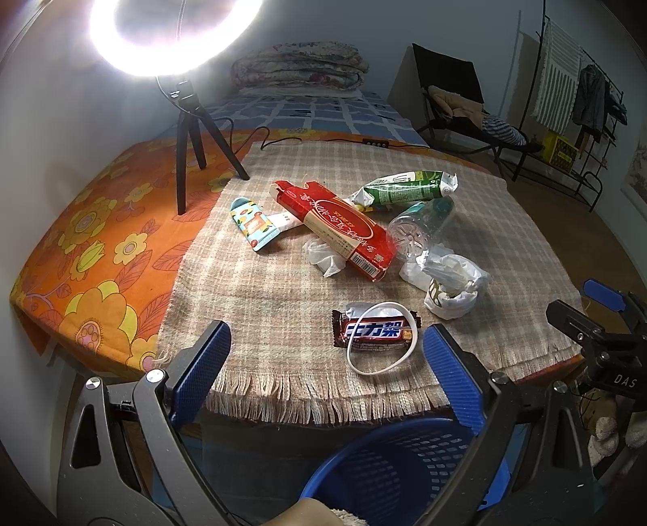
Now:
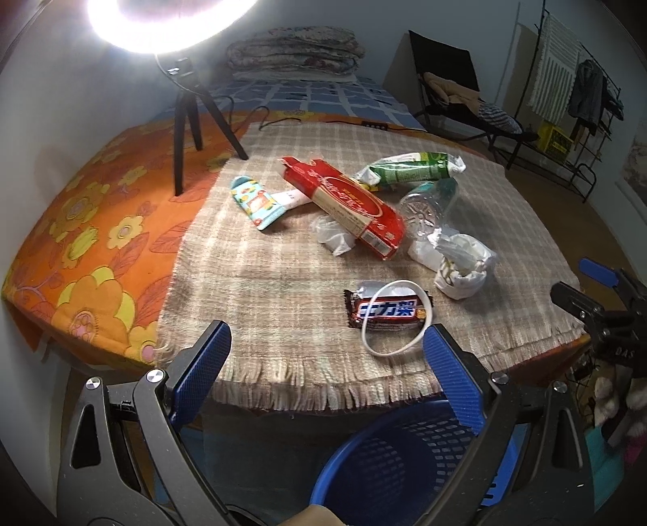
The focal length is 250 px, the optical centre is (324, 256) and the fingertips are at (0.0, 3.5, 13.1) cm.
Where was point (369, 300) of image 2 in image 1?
[356, 321]
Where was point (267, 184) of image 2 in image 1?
[265, 205]
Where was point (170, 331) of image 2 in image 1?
[168, 344]
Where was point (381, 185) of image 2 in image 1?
[376, 206]
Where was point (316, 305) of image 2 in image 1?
[305, 324]
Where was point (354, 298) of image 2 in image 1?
[342, 318]
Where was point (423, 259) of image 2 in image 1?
[414, 280]
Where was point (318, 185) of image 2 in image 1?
[310, 208]
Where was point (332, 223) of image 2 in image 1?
[322, 246]
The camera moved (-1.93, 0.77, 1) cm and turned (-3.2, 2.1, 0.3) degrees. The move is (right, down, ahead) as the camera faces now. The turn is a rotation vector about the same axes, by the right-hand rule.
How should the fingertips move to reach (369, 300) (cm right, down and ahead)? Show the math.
In image 1: (356, 321)
Lens distortion: small
With the camera's turn undone = (356, 321) rotated by (3.2, -2.1, -0.3) degrees = (347, 306)
Disparity in x = 347 - 369 = -22 px
Pixels from centre = 347 - 324 = 23 px
Depth = (focal length · move right - pixels from centre · move ahead) / disparity = (250 · (-1.93) - 23 · 1) / (-22) = (-482.5 - 23) / (-22) = -505.5 / (-22) = 23.0 cm
Right of the camera ≈ 4.3 cm
Down from the camera ≈ 4.2 cm
From the fingertips = (right, down, depth) - fingertips = (4.3, 4.2, 23.0) - (0.0, 3.5, 13.1) = (4.3, 0.7, 9.9) cm
Would the fingertips close on that exact spot? no
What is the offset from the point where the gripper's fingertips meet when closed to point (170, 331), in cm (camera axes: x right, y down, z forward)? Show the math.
In image 1: (168, 344)
Lens distortion: too large to triangulate
Depth by eye ≈ 18.6 cm
Right of the camera ≈ -13.8 cm
Down from the camera ≈ 6.8 cm
From the fingertips = (right, down, depth) - fingertips = (-13.8, 6.8, 18.6) - (0.0, 3.5, 13.1) = (-13.8, 3.3, 5.5) cm
Would the fingertips close on that exact spot? no
